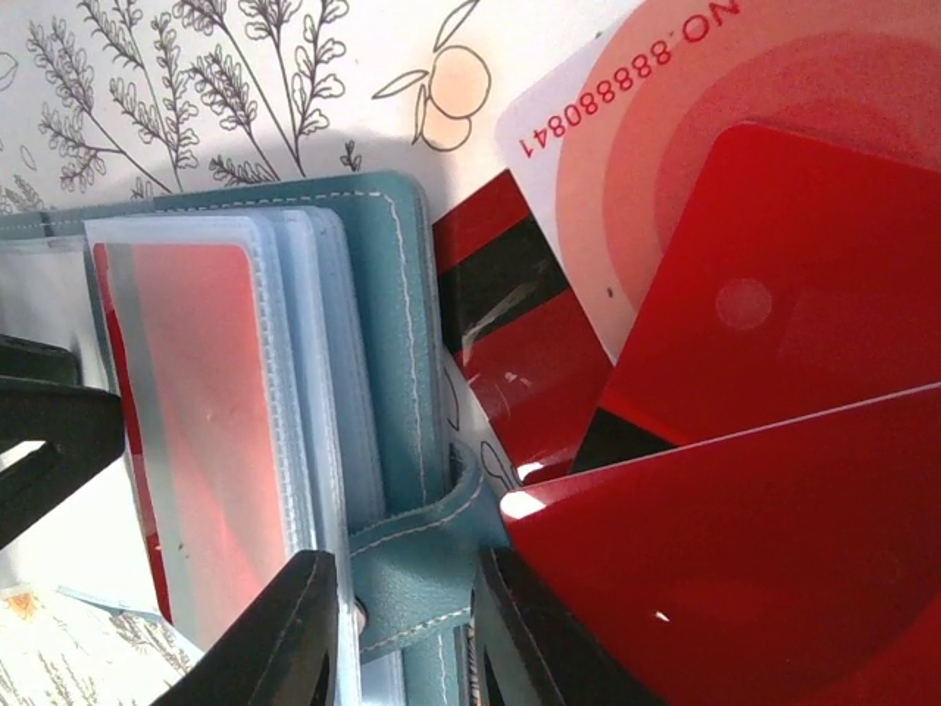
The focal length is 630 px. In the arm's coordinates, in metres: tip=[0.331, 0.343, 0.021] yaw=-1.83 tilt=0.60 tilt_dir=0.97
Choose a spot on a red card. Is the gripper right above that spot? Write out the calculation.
Red card: pixel (832, 297)
Where the gripper would land: (425, 573)
Error right in the picture: about 0.047 m
Error up in the picture: about 0.046 m
Picture right, in the arm's axes = (cos(yaw), sin(yaw)) = (cos(-1.83), sin(-1.83)) = (-0.256, -0.967)
Picture up, in the arm's axes = (-sin(yaw), cos(yaw)) = (0.967, -0.256)
Move = error right * picture right + error up * picture up = 0.047 * (-0.256, -0.967) + 0.046 * (0.967, -0.256) = (0.032, -0.057) m
Target = tip + move = (0.331, 0.343) + (0.032, -0.057) = (0.363, 0.286) m
Length of the move = sqrt(0.032^2 + (-0.057)^2) = 0.065 m
Lined up (within 0.02 m)? 0.065 >= 0.02, so no
